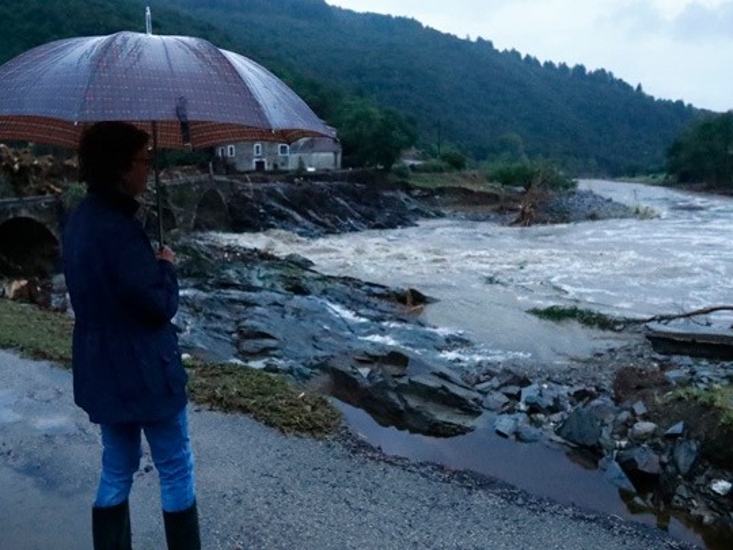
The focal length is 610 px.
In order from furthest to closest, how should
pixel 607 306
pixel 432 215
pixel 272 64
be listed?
pixel 272 64 → pixel 432 215 → pixel 607 306

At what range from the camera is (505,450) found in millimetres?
6365

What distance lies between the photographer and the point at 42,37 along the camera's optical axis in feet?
151

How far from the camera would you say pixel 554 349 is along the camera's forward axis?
1185 cm

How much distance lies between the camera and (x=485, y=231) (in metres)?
37.0

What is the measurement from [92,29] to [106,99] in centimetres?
5494

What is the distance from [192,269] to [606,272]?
46.6 feet

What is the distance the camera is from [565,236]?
33.7 m

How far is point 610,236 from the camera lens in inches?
1286

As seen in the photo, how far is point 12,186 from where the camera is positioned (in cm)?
1980

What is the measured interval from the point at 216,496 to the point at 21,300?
946 centimetres

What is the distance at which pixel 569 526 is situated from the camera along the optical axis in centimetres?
413

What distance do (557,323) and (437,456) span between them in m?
8.81

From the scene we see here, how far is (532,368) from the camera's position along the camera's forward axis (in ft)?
33.2

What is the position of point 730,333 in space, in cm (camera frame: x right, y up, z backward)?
(644, -103, -1071)

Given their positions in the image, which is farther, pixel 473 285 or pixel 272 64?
pixel 272 64

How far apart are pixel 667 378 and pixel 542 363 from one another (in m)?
2.61

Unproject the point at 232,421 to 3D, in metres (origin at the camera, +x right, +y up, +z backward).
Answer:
(-1.15, -1.26, -5.24)

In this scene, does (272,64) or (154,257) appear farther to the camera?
(272,64)

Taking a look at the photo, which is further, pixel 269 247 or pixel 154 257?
pixel 269 247

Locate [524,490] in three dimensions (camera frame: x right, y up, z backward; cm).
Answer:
(128, -175, -492)

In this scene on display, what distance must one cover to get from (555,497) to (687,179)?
82660 mm

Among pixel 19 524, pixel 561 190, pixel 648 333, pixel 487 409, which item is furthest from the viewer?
pixel 561 190
